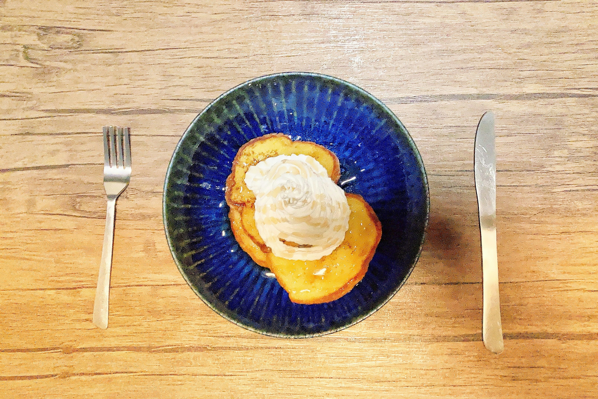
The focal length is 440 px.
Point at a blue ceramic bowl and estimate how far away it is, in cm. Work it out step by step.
Pixel: (360, 171)
Edges: (179, 269), (403, 128)
Apparent size = sqrt((403 - 179)^2 + (269 - 128)^2) = 265 px
True size ≈ 22.5 cm
Distance = focal length * true size / apparent size = 440 * 22.5 / 265 = 37.4 cm
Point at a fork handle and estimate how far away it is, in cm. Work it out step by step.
Pixel: (105, 270)
Edges: (99, 327), (112, 199)
Apparent size = sqrt((112 - 99)^2 + (327 - 199)^2) = 129 px
True size ≈ 12.0 cm
Distance = focal length * true size / apparent size = 440 * 12.0 / 129 = 40.9 cm
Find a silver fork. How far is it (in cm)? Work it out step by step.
Pixel: (113, 192)
Edges: (100, 327), (118, 126)
Apparent size = sqrt((118 - 100)^2 + (327 - 126)^2) = 202 px
True size ≈ 18.7 cm
Distance = focal length * true size / apparent size = 440 * 18.7 / 202 = 40.7 cm
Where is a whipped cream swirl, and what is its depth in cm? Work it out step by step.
Pixel: (297, 206)
Edges: (266, 159), (328, 254)
Apparent size = sqrt((328 - 266)^2 + (254 - 159)^2) = 113 px
True size ≈ 9.1 cm
Distance = focal length * true size / apparent size = 440 * 9.1 / 113 = 35.4 cm
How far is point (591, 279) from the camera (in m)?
0.41
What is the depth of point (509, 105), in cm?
41.4
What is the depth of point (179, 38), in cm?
41.8
